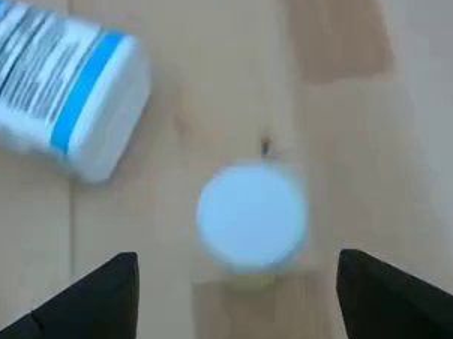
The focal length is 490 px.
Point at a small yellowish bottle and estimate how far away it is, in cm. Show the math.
Pixel: (251, 221)
Edges: (197, 218), (306, 218)
Size in the image = 306 - 197 = 109 px
Real size ≈ 2.6 cm
Distance = focal length · real size / size in the image = 490 · 2.6 / 109 = 11.7 cm
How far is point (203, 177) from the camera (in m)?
0.18
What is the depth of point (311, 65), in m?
0.20
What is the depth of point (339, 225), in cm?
17.4
